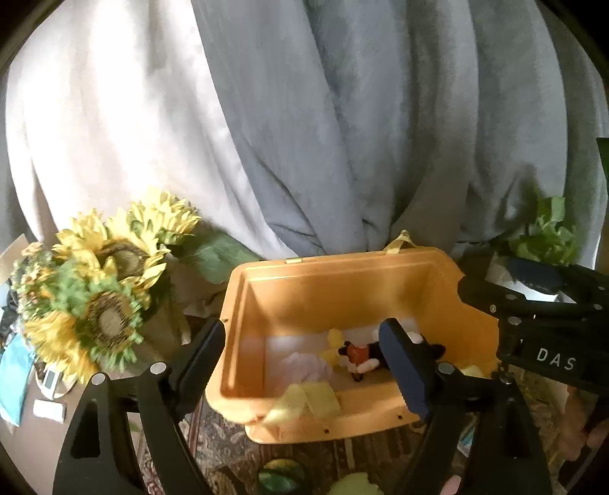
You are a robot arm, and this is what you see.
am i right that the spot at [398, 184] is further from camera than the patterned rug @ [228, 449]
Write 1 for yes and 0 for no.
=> 1
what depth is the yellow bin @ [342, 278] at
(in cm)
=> 30.1 centimetres
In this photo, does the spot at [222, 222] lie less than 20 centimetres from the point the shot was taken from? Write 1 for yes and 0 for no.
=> 0
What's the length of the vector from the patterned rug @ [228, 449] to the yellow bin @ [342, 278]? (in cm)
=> 27.7 centimetres
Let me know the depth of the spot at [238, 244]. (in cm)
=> 30.8 centimetres
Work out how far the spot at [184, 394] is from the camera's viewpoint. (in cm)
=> 6.5 centimetres
